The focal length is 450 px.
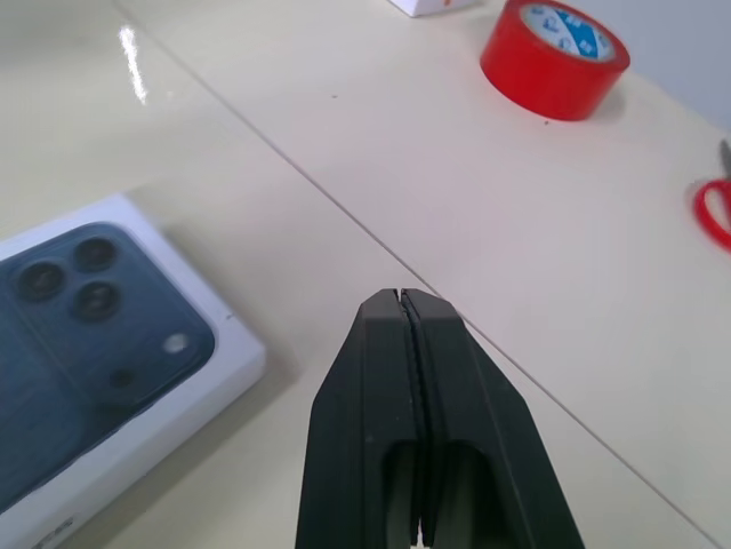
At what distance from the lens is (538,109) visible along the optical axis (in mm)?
382

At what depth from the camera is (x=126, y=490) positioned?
150 millimetres

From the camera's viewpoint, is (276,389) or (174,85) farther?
(174,85)

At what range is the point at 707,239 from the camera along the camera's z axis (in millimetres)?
331

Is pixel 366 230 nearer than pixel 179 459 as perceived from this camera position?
No

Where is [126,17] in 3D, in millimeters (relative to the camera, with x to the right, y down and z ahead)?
(-175, -191, 334)

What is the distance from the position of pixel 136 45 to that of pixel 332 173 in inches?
6.97

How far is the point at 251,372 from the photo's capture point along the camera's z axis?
17.0 centimetres

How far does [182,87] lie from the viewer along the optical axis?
0.299 metres

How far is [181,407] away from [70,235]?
82 millimetres

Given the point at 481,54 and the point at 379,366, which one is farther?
the point at 481,54

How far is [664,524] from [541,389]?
0.072 metres

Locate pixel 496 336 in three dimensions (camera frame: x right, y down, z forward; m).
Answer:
(0.071, 0.033, 0.234)

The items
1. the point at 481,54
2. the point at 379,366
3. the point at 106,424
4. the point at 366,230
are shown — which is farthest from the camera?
the point at 481,54

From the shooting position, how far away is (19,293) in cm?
15.2

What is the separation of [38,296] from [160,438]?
6.5 cm

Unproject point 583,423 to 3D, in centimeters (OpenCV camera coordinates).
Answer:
(10.7, 7.2, 21.6)

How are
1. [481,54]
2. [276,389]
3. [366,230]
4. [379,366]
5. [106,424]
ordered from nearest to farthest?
1. [379,366]
2. [106,424]
3. [276,389]
4. [366,230]
5. [481,54]

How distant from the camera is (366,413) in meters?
0.061

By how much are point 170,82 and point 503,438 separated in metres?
0.318

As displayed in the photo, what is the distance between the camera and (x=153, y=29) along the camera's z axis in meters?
0.334

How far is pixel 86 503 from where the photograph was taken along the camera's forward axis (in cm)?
13.2
